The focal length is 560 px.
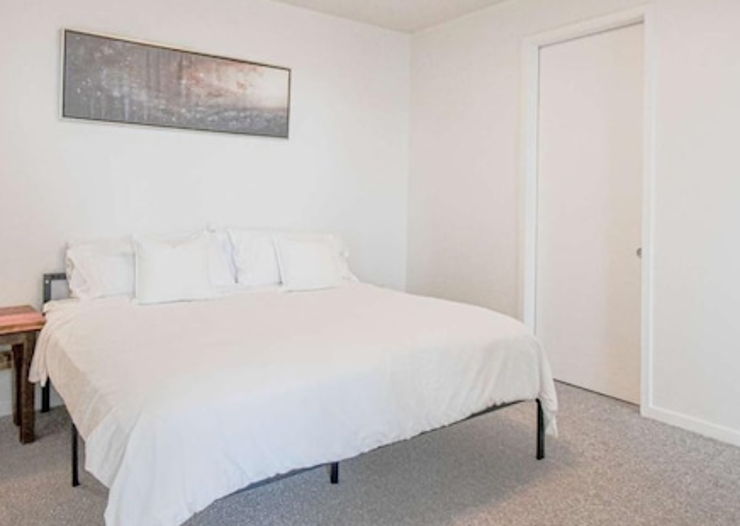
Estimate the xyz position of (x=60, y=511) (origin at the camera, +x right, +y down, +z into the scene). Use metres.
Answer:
(-1.16, 0.93, 2.17)

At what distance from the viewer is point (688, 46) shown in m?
2.87

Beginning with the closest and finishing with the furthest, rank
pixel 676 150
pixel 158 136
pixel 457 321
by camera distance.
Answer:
pixel 457 321 → pixel 676 150 → pixel 158 136

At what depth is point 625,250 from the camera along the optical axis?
3.36 metres

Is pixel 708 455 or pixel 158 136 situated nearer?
pixel 708 455

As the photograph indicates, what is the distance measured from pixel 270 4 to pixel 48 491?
125 inches

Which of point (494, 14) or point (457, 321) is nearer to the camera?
point (457, 321)

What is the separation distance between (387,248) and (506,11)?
201cm

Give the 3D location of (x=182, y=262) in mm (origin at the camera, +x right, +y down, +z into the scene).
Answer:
(-1031, -10, 3088)

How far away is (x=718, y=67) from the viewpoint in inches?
108

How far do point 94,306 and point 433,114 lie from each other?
9.42 ft

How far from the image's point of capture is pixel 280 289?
11.2ft

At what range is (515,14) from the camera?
3.76 meters

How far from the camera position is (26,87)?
9.99 ft

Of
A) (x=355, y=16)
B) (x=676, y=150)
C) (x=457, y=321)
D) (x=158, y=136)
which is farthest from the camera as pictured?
(x=355, y=16)

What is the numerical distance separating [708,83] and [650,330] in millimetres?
1345

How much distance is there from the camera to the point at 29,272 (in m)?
3.12

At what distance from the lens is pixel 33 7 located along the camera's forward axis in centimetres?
303

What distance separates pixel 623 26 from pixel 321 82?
2.09 meters

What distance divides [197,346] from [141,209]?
1726mm

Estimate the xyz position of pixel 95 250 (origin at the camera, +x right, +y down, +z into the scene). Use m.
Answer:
(-1.52, -0.08, 3.11)

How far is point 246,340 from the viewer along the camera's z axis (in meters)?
2.13

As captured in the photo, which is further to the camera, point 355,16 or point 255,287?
point 355,16
